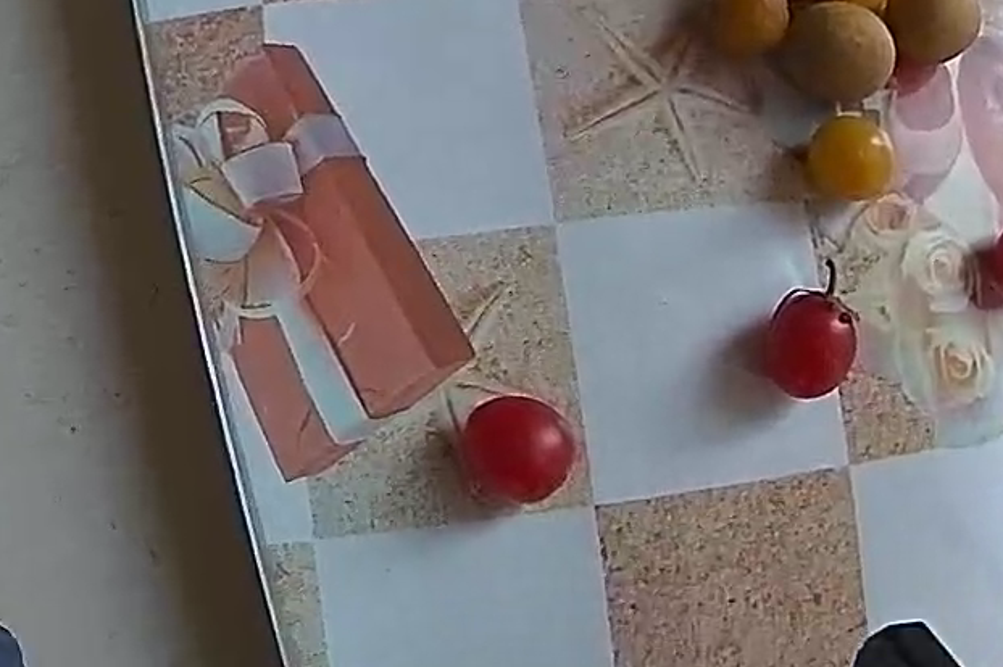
To be placed on the small red fruit at (x=811, y=334), does the red tomato at (x=516, y=450) have to go down or up in the frame?
Answer:
up
Left or right: which way does the small red fruit at (x=811, y=334) travel to reach the red tomato at (x=516, y=450) in this shot?
Answer:
left
Does the red tomato at (x=516, y=450) measure more than 1 centimeter in width? True or false?
Answer:
true
